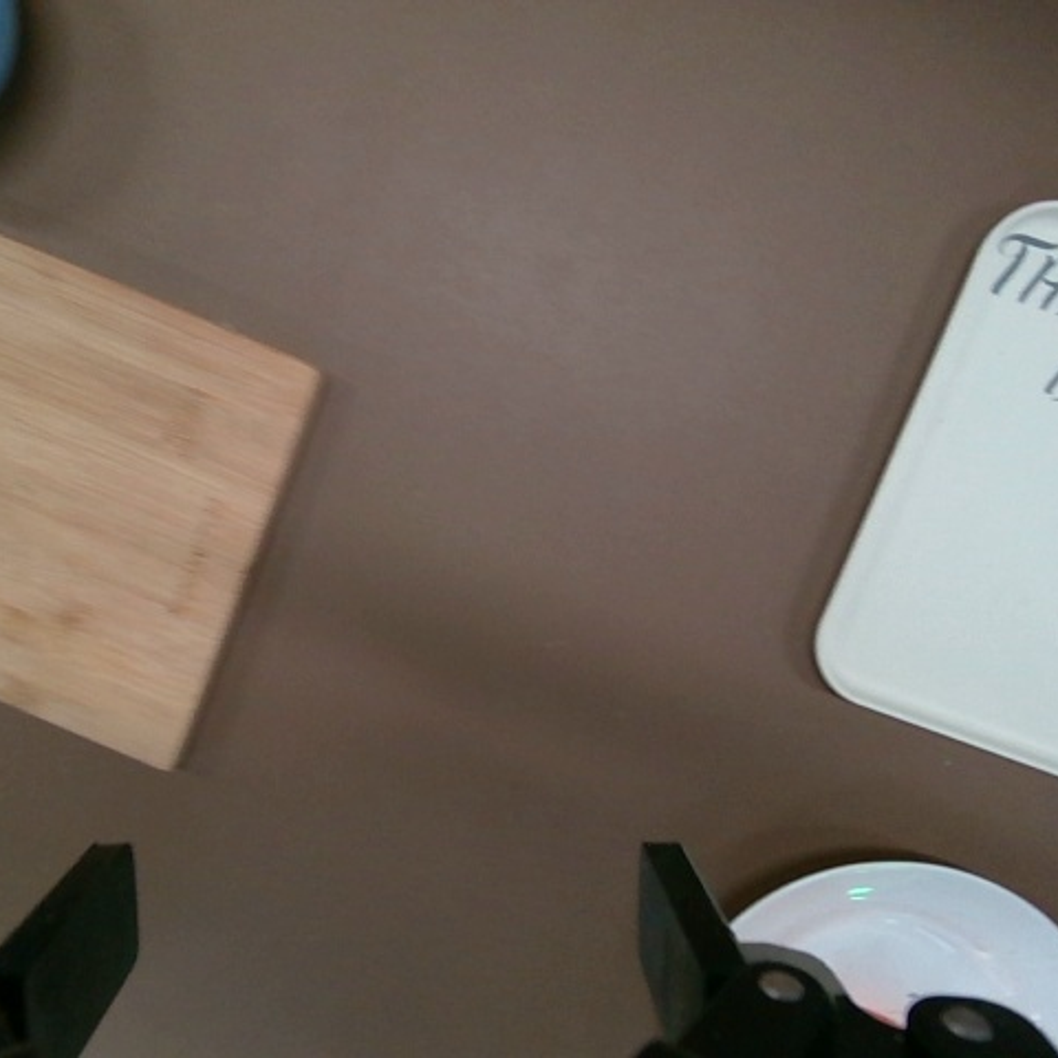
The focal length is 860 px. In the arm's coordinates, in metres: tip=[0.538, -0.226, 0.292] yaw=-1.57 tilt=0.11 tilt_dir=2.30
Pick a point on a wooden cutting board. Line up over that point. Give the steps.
Wooden cutting board: pixel (71, 450)
Going straight down, the gripper lands at: (471, 563)
Offset right in the picture: about -0.212 m
Offset up in the picture: about 0.064 m
Picture right, in the arm's axes = (cos(yaw), sin(yaw)) = (cos(-1.57), sin(-1.57)) = (0.001, -1.000)
Picture up, in the arm's axes = (-sin(yaw), cos(yaw)) = (1.000, 0.001)
Move = offset right * picture right + offset up * picture up = -0.212 * (0.001, -1.000) + 0.064 * (1.000, 0.001) = (0.064, 0.212) m
Target = tip + move = (0.538, -0.226) + (0.064, 0.212) = (0.602, -0.014) m
Length of the move = sqrt(0.064^2 + 0.212^2) = 0.221 m
Lined up already (within 0.02 m)? 0.221 >= 0.02, so no
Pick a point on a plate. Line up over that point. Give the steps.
Plate: pixel (904, 931)
Going straight down, the gripper lands at: (471, 563)
Offset right in the picture: about 0.236 m
Offset up in the picture: about -0.205 m
Picture right, in the arm's axes = (cos(yaw), sin(yaw)) = (cos(-1.57), sin(-1.57)) = (0.001, -1.000)
Picture up, in the arm's axes = (-sin(yaw), cos(yaw)) = (1.000, 0.001)
Move = offset right * picture right + offset up * picture up = 0.236 * (0.001, -1.000) + (-0.205) * (1.000, 0.001) = (-0.205, -0.236) m
Target = tip + move = (0.538, -0.226) + (-0.205, -0.236) = (0.333, -0.462) m
Length of the move = sqrt((-0.205)^2 + (-0.236)^2) = 0.313 m
Lined up already (within 0.02 m)? 0.313 >= 0.02, so no
